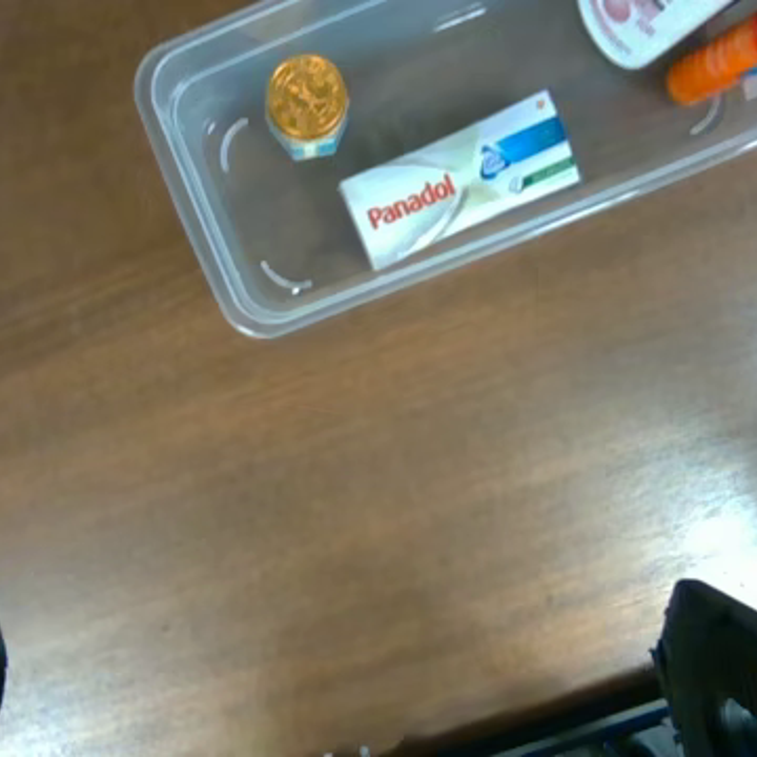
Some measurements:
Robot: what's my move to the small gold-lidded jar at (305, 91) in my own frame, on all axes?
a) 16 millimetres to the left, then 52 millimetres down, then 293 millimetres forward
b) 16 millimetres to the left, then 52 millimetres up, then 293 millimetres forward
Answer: b) 16 millimetres to the left, then 52 millimetres up, then 293 millimetres forward
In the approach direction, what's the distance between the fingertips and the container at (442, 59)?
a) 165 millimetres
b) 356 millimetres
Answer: b) 356 millimetres
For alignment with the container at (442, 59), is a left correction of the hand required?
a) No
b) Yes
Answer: a) No
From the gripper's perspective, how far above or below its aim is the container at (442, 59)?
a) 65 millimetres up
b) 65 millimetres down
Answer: a) 65 millimetres up
